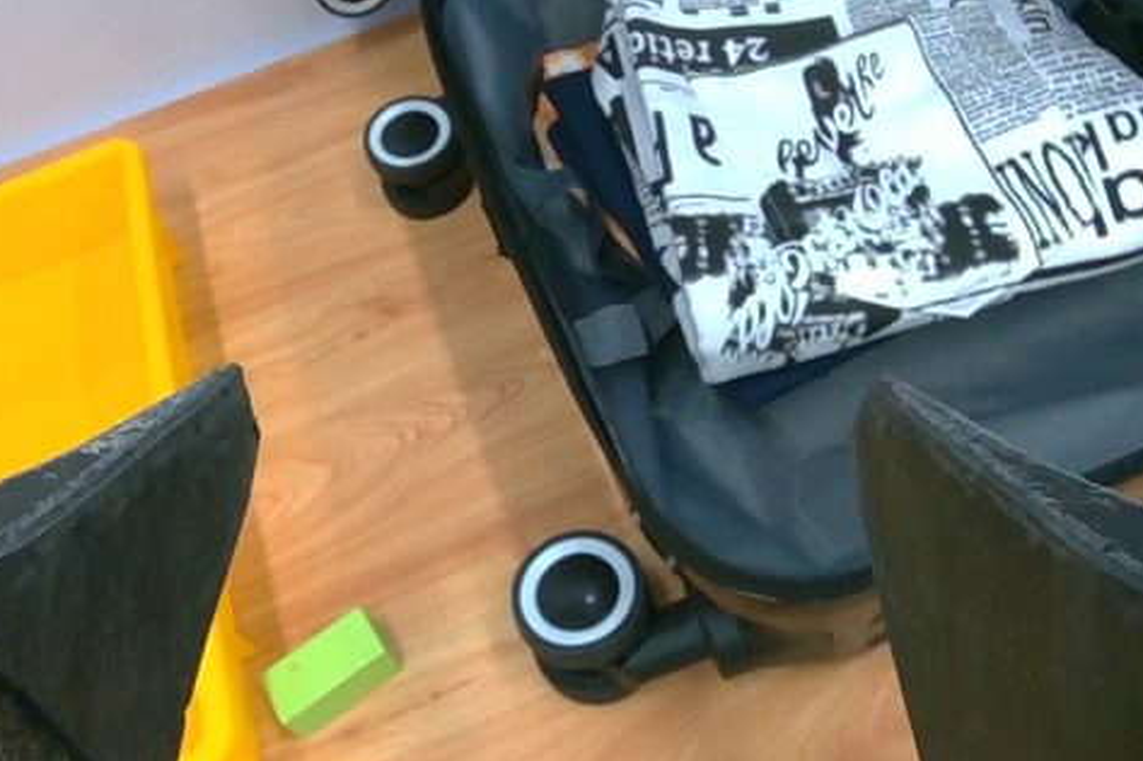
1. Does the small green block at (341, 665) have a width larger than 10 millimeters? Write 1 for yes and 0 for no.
1
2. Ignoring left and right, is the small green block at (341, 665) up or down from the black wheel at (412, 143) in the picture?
down
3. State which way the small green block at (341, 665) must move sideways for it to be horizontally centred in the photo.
right
